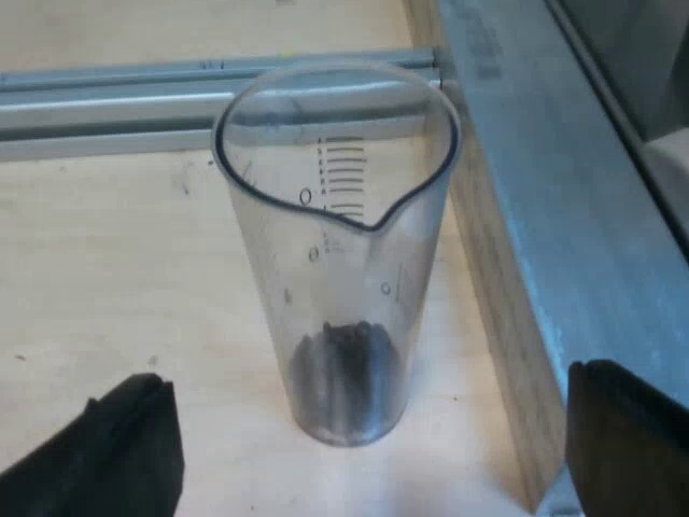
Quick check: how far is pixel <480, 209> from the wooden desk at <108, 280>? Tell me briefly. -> Straight-line distance, pixel <480, 209> to the wooden desk at <108, 280>: 15 centimeters.
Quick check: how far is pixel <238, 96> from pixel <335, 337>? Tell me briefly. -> Straight-line distance, pixel <238, 96> to pixel <335, 337>: 6 centimeters.
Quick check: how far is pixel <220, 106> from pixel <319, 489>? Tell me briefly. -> Straight-line distance, pixel <220, 106> to pixel <319, 489>: 17 centimeters.
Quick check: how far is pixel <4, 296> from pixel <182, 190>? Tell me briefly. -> Straight-line distance, pixel <4, 296> to pixel <182, 190>: 8 centimeters.
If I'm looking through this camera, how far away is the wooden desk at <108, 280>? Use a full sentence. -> Along the camera's viewing axis, the wooden desk at <108, 280> is 26 centimeters out.
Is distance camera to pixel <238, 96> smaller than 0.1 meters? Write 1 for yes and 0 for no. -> 0
